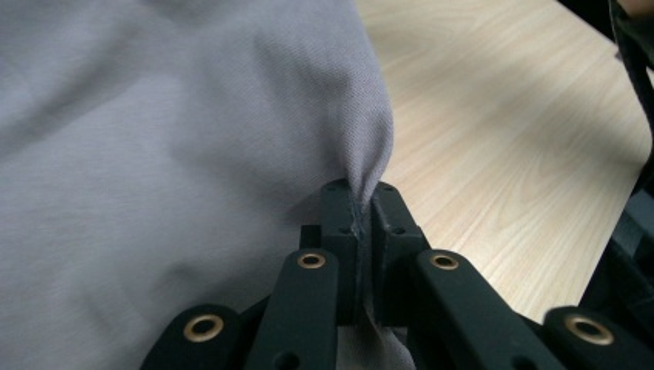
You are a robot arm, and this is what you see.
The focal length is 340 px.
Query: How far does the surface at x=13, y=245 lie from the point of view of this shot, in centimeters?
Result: 12.8 cm.
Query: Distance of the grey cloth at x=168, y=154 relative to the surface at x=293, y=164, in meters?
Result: 0.068 m.
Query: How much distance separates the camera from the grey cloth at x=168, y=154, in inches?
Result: 6.9 in.
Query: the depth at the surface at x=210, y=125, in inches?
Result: 7.0 in.
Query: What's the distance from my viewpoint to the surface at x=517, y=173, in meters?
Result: 0.274 m.
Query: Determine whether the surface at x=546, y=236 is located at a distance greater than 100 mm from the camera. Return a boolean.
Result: True
